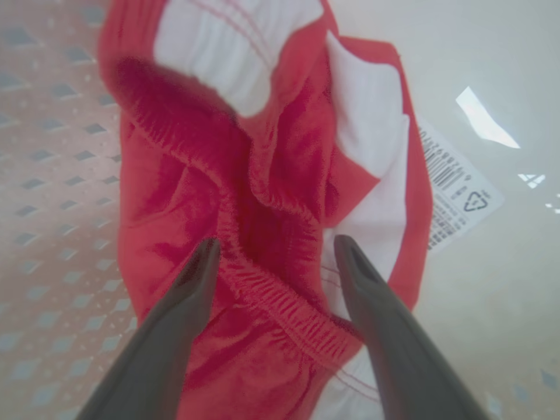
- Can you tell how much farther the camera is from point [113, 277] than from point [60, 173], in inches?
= 1.6
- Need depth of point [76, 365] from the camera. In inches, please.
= 5.5
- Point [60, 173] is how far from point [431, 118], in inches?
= 7.2
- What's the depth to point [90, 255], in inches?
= 6.7
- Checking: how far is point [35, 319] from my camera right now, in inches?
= 5.4
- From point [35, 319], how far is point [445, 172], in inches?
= 8.7
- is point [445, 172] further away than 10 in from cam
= No
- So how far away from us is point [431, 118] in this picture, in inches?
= 5.5
